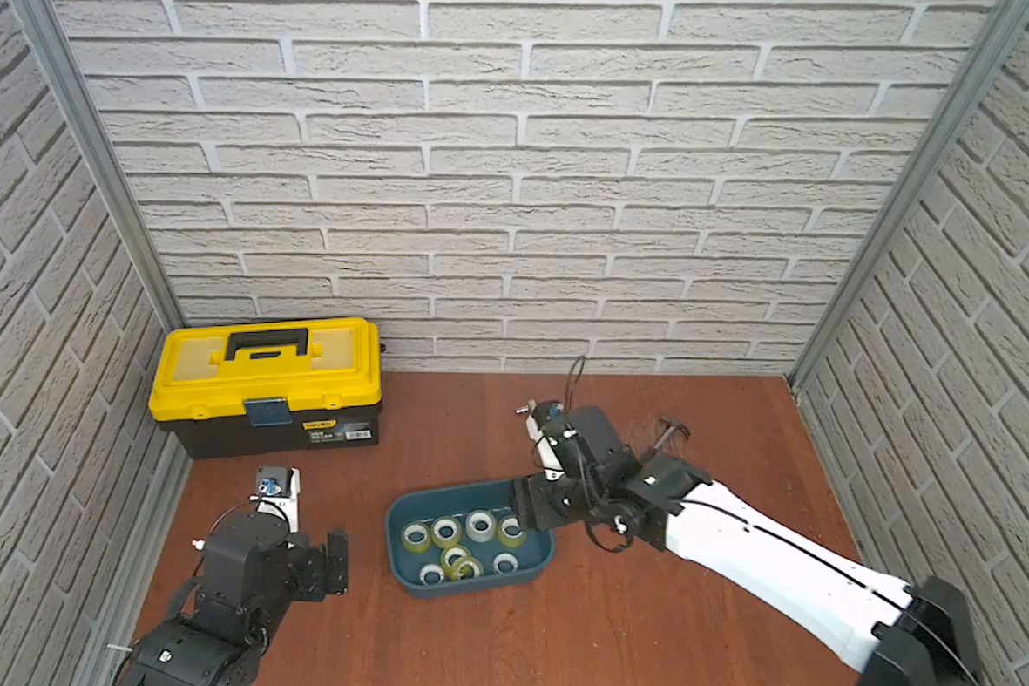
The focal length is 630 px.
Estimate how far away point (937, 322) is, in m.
0.909
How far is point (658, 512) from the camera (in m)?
0.560
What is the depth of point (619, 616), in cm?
92.9
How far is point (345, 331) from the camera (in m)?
1.062
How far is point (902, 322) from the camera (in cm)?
98.6
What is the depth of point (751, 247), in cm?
105.6
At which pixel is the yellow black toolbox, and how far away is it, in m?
(228, 388), 0.988 m
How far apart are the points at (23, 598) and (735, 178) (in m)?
1.143
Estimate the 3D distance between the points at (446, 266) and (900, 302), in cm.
72.7
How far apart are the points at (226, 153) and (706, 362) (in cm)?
93.2
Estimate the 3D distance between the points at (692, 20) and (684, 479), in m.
0.610
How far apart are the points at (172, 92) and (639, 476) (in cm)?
81.1
